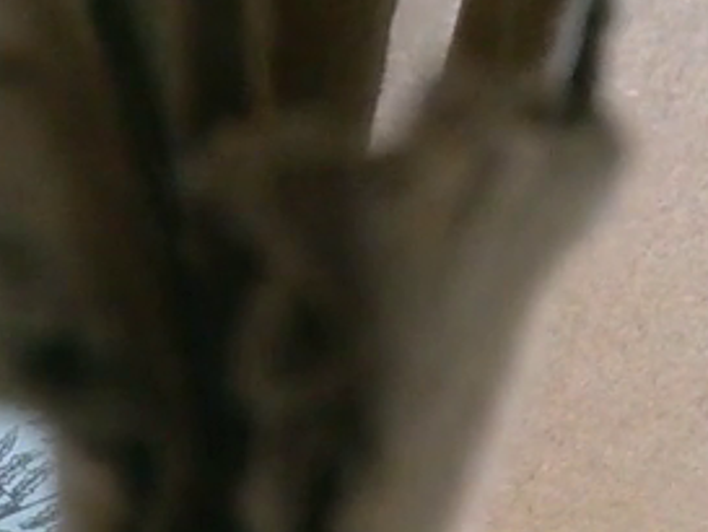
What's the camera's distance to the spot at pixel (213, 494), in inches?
Maybe 1.9in.
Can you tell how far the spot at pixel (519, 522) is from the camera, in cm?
It's roughly 9.5cm from the lens.
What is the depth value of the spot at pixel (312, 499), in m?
About 0.048m.
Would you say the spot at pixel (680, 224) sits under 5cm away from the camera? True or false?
false
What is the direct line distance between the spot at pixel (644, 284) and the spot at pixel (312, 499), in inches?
Approximately 1.8in.
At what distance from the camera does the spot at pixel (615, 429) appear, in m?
I'd estimate 0.092m.
